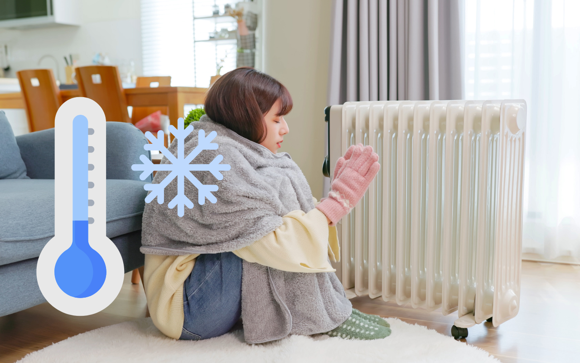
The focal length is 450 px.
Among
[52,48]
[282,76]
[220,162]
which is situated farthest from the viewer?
[52,48]

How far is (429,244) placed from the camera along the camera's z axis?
4.27ft

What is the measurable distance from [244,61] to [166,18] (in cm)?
99

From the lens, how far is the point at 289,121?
2605mm

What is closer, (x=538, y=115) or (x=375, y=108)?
(x=375, y=108)

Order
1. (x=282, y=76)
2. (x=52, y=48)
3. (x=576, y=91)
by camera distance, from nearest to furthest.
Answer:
(x=576, y=91), (x=282, y=76), (x=52, y=48)

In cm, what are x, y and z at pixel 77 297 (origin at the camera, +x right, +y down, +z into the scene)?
(-18, 10, 39)

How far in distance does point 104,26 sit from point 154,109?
1.60 meters

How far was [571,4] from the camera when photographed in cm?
197

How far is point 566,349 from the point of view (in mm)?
1190

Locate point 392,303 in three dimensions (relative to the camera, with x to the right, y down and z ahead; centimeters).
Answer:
(35, 42, 155)

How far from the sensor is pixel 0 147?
1555mm

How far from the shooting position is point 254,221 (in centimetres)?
98

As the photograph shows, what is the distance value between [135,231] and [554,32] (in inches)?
76.1

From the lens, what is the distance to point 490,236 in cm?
124

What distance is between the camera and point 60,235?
1.25ft

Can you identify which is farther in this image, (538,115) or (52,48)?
(52,48)

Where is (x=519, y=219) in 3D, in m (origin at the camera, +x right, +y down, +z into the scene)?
(0.66, 0.11, 1.30)

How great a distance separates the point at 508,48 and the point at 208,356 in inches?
74.0

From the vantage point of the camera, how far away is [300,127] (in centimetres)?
257

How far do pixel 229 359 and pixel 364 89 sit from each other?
5.18 ft

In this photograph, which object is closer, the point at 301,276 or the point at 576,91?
the point at 301,276

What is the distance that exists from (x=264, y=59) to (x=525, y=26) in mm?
1378
